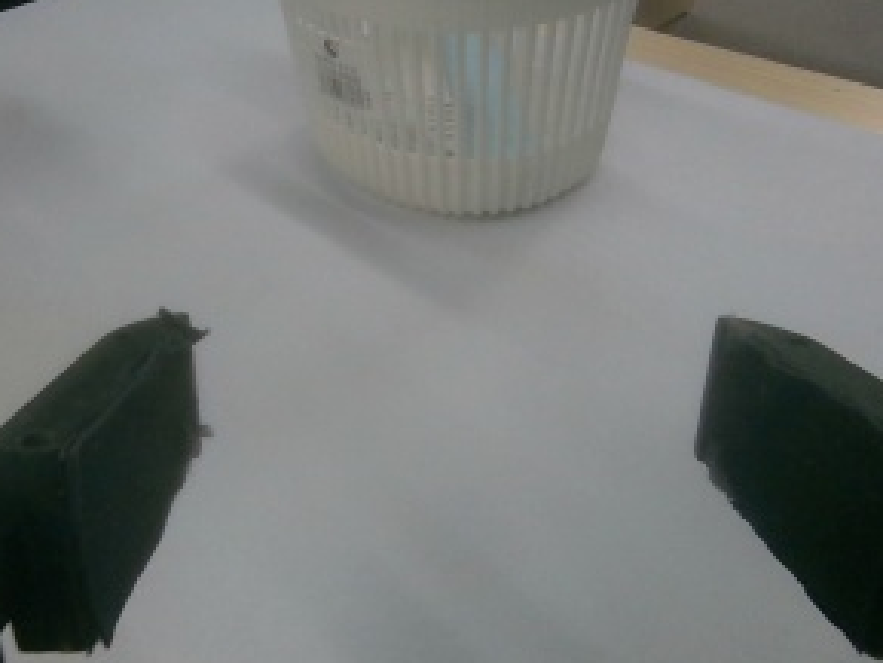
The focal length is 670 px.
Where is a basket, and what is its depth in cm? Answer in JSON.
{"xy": [459, 108], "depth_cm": 25.3}
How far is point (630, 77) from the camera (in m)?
0.379
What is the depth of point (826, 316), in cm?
23.8
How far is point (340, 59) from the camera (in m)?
0.260
